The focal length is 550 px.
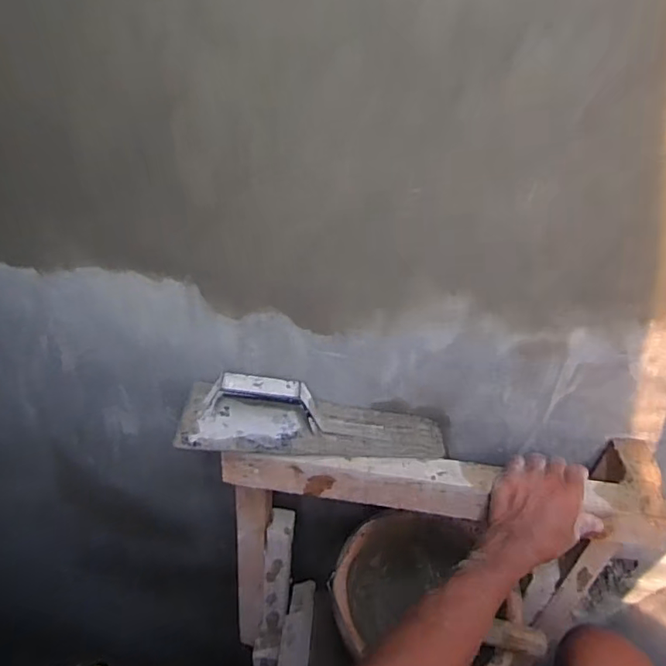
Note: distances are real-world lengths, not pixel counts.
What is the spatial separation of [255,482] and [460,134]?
43.9 centimetres

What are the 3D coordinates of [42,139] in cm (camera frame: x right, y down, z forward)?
(-22.6, -15.1, 42.6)

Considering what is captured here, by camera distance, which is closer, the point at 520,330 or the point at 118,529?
the point at 520,330

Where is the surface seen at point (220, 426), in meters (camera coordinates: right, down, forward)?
(-0.124, 0.103, 0.605)

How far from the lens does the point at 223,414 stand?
622 mm

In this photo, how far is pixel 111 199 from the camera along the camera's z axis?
1.512 ft

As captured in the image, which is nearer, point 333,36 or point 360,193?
point 333,36

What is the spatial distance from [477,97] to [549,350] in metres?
0.282

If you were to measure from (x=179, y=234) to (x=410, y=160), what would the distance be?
21.6cm

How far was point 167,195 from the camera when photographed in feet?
1.480

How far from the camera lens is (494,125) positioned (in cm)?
36.7

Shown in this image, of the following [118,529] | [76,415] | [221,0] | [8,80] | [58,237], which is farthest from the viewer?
[118,529]

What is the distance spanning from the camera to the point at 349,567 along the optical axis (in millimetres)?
800

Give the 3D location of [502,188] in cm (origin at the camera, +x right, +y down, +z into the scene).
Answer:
(12.5, -10.7, 40.4)

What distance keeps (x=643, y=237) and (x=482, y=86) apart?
18.1cm

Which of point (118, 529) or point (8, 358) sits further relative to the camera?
point (118, 529)

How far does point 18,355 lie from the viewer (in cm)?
67.9

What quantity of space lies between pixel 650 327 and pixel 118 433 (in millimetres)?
707

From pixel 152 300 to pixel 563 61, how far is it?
425mm

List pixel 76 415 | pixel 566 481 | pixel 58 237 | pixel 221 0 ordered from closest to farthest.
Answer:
1. pixel 221 0
2. pixel 58 237
3. pixel 566 481
4. pixel 76 415

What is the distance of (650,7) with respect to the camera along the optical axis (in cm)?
30.6

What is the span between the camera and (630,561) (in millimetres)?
979

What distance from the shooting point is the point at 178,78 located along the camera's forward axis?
371 mm
